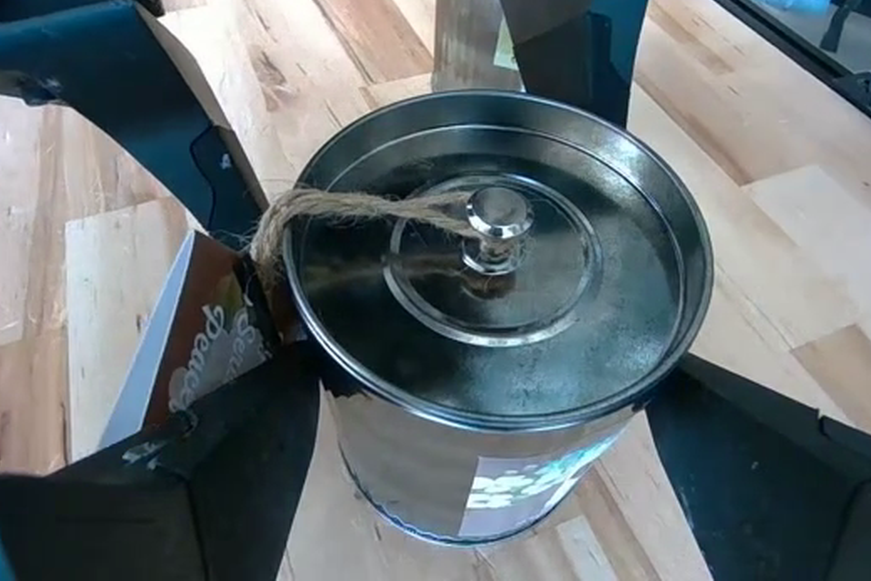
If image x increased to the left instead, would the x of the paper tag @ (205, 347) minus the x of the knobbed lid @ (498, 263) be negative or positive?
=> Positive.
Using pixel coordinates with the origin at the top-left corner, does the knobbed lid @ (498, 263) have a larger x value than the paper tag @ (205, 347)?
=> Yes.
